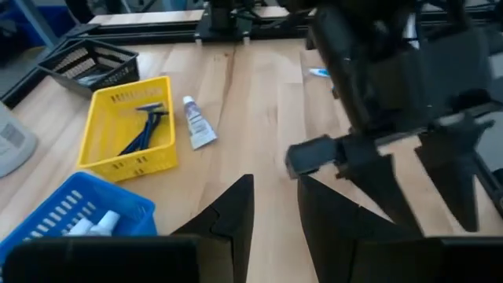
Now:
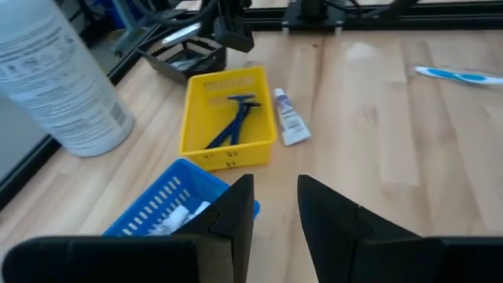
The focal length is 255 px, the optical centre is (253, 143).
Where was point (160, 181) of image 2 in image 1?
[55, 196]
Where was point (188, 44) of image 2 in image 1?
[99, 59]
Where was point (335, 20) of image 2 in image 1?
[243, 31]
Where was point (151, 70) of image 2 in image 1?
[59, 87]
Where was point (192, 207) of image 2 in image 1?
[96, 219]
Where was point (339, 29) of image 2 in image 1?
[247, 39]
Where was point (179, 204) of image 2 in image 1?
[82, 218]
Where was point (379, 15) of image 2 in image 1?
[280, 25]
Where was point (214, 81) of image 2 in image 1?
[120, 93]
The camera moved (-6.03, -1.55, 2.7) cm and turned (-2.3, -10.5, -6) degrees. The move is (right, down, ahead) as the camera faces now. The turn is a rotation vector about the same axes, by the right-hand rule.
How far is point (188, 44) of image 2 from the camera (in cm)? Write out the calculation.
In image 1: (99, 59)
Lens distortion: small
Corrected for the turn = (99, 59) rotated by (2.3, 10.5, 6) degrees = (164, 43)
Shift in x = 164 - 188 = -24 px
Pixels from centre = 164 - 253 = -89 px
Depth = (focal length × move right - pixels from centre × move ahead) / shift = (255 × (-6.03) - (-89) × 2.7) / (-24) = (-1537.65 - (-240.3)) / (-24) = -1297.35 / (-24) = 54.1 cm
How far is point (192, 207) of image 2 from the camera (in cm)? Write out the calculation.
In image 1: (96, 219)
Lens distortion: small
Corrected for the turn = (96, 219) rotated by (2.3, 10.5, 6) degrees = (150, 189)
Shift in x = 150 - 192 = -42 px
Pixels from centre = 150 - 253 = -103 px
Depth = (focal length × move right - pixels from centre × move ahead) / shift = (255 × (-6.03) - (-103) × 2.7) / (-42) = (-1537.65 - (-278.1)) / (-42) = -1259.55 / (-42) = 30.0 cm
